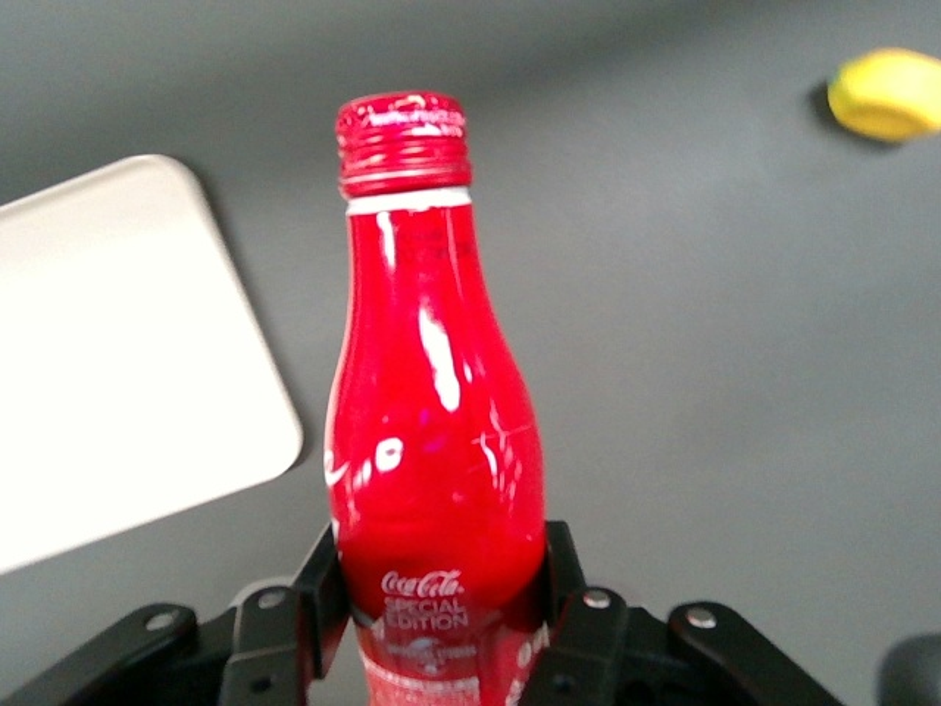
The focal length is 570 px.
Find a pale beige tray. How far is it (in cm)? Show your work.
Position in the image: (144, 405)
Edges: (43, 191), (156, 518)
Apparent span = sqrt((156 - 43)**2 + (518 - 191)**2) = 346 px
Actual span ~ 28.0 cm
Depth = focal length * actual span / apparent span = 570 * 28.0 / 346 = 46.1 cm
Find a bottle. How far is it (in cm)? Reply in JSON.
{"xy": [433, 456], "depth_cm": 11.0}
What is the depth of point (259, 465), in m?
0.477
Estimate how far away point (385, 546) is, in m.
0.114
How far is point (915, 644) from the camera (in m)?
0.517
